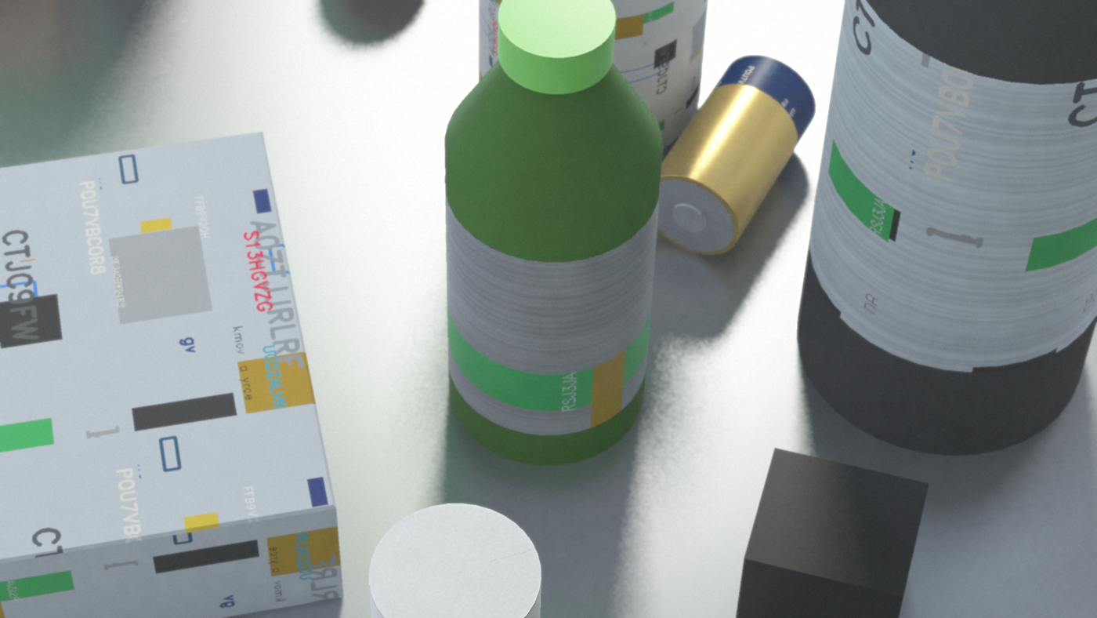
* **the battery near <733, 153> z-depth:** 77.4 cm
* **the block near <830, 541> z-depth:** 66.7 cm
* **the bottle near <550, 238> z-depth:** 65.8 cm
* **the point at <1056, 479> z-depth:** 73.6 cm
